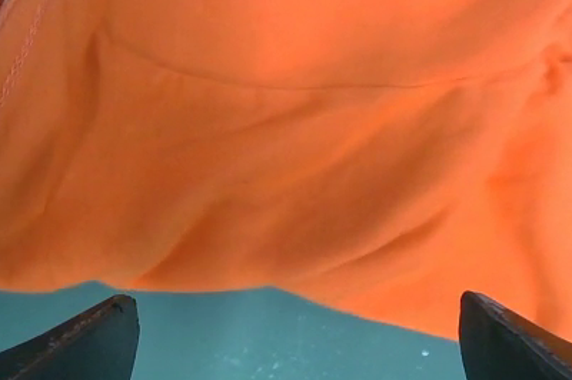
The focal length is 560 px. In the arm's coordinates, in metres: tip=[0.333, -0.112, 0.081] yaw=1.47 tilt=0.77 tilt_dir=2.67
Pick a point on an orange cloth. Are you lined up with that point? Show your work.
Orange cloth: pixel (328, 106)
Spot straight below the gripper: (239, 259)
Gap right in the image: about 0.034 m
Gap up in the image: about 0.057 m
Image right, in the arm's axes = (cos(yaw), sin(yaw)) = (cos(1.47), sin(1.47)) = (0.101, 0.995)
Image up, in the arm's axes = (-sin(yaw), cos(yaw)) = (-0.995, 0.101)
Move = gap right * image right + gap up * image up = 0.034 * (0.101, 0.995) + 0.057 * (-0.995, 0.101) = (-0.053, 0.040) m
Goal = tip + move = (0.333, -0.112) + (-0.053, 0.040) = (0.280, -0.072) m
Length of the move = sqrt((-0.053)^2 + 0.040^2) = 0.066 m
Lined up (within 0.02 m)? 0.066 >= 0.02, so no
